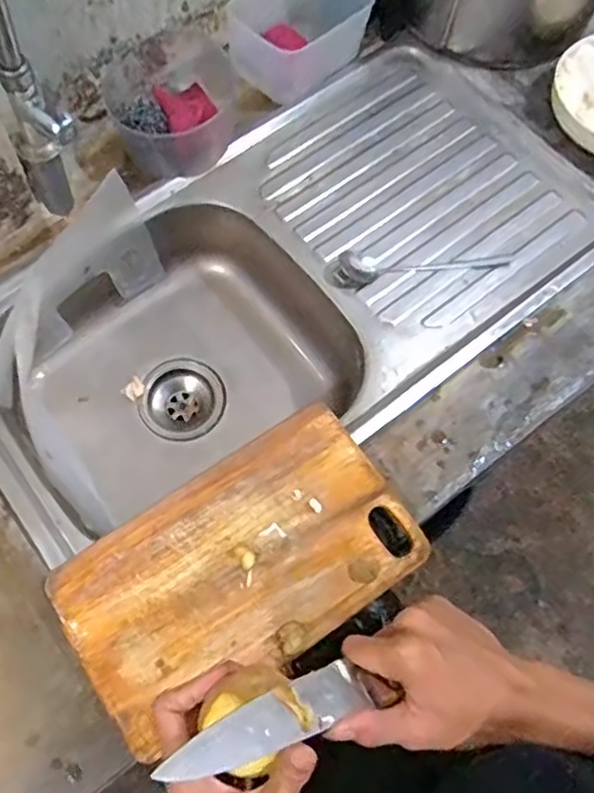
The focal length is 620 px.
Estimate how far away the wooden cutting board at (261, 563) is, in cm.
57.0
